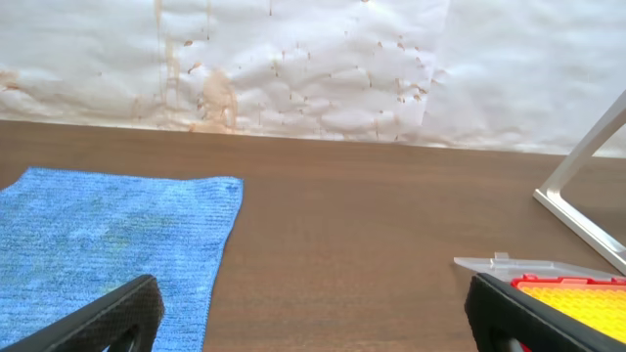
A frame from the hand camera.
- The surface at <163, 150> is it farther from camera than the surface at <580, 242>?
- yes
- what is distance of the surface at <311, 53> to the camera
Tell me briefly.
- 21.7in, roughly.
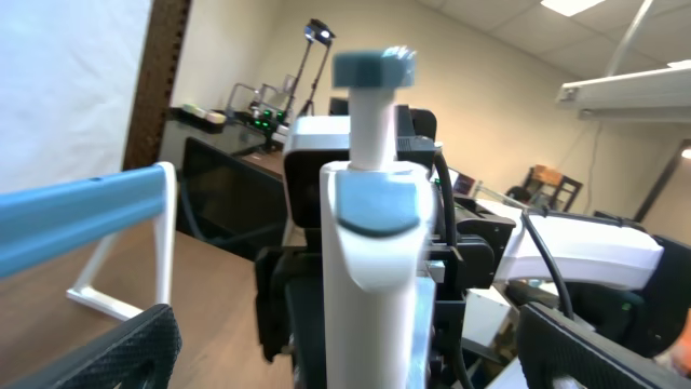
- The surface at <536, 101> is it farther from camera than the surface at <106, 85>?
- yes
- what is distance of the surface at <539, 182> to the camera
Tell me briefly.
- 189.2in, roughly.
